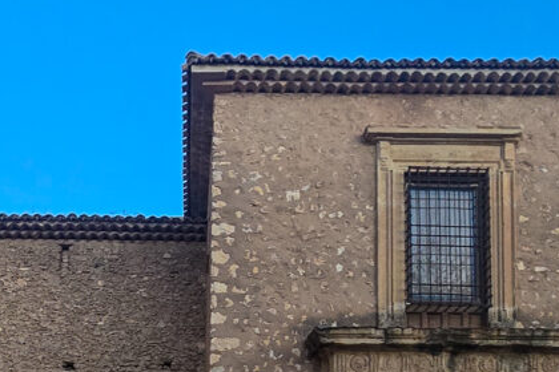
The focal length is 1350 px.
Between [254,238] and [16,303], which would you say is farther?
[16,303]

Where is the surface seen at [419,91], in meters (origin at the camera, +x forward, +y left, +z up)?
(17.59, -1.83, 1.23)

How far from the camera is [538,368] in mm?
16327

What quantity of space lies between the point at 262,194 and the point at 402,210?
1.80 meters

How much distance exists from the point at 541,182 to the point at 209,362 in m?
4.85

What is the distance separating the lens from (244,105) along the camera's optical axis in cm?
1758

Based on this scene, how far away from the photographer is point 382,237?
17.1 m

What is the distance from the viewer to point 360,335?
53.1ft

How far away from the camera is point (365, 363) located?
16299 millimetres

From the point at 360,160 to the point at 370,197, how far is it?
508 mm

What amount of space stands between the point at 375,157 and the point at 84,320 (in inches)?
263

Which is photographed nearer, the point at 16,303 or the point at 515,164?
the point at 515,164

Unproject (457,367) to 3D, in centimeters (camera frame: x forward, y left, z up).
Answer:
(1636, -218, -222)

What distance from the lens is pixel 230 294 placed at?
16895 mm

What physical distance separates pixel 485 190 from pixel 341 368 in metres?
3.13

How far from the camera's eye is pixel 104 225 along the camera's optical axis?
71.9 feet

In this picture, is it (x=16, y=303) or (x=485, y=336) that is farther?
(x=16, y=303)

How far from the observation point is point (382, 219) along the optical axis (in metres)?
17.1

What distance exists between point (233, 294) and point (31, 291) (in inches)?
238

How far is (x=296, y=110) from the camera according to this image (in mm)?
17590

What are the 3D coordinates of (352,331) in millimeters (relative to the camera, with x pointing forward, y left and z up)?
(16140, -873, -1753)
